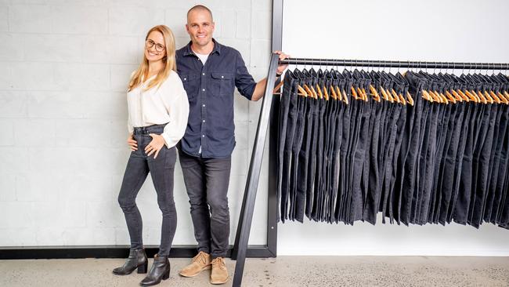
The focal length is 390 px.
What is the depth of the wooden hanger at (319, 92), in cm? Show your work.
Opposite edges: (316, 83), (321, 99)
Actual size ~ 9.0 cm
Size in the image = sqrt((321 - 316)**2 + (99 - 83)**2) = 17 px
Depth = focal length * actual size / size in the image = 390 * 9.0 / 17 = 206.5 cm
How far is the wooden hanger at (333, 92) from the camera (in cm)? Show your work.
Opposite edges: (330, 85), (336, 100)
Actual size ~ 9.1 cm
Size in the image = sqrt((336 - 330)**2 + (100 - 85)**2) = 16 px
Depth = focal length * actual size / size in the image = 390 * 9.1 / 16 = 221.8 cm
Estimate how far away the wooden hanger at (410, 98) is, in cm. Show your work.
Opposite edges: (407, 91), (412, 106)
Actual size ~ 8.6 cm
Size in the image = sqrt((412 - 407)**2 + (106 - 91)**2) = 16 px
Depth = focal length * actual size / size in the image = 390 * 8.6 / 16 = 209.6 cm
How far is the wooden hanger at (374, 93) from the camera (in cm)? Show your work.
Opposite edges: (370, 84), (378, 102)
Actual size ~ 10.8 cm
Size in the image = sqrt((378 - 370)**2 + (102 - 84)**2) = 20 px
Depth = focal length * actual size / size in the image = 390 * 10.8 / 20 = 210.6 cm
